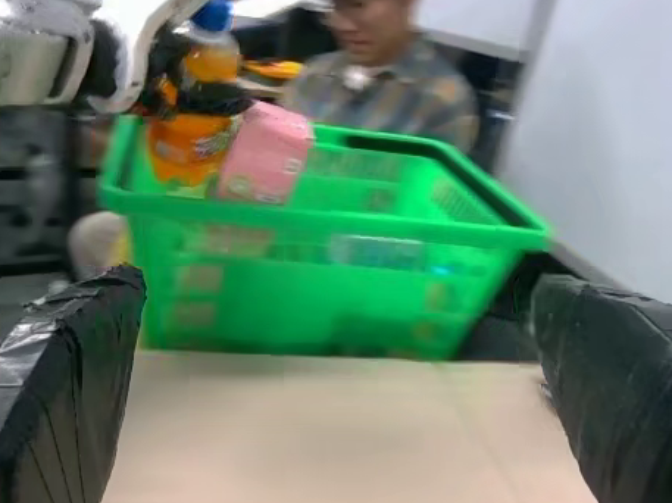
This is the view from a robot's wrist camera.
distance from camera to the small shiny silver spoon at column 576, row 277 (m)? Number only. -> Small shiny silver spoon not visible.
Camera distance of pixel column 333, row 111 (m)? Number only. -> 1.141
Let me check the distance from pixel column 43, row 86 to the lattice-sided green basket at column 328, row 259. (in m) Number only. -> 0.305
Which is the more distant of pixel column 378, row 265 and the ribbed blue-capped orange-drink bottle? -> pixel column 378, row 265
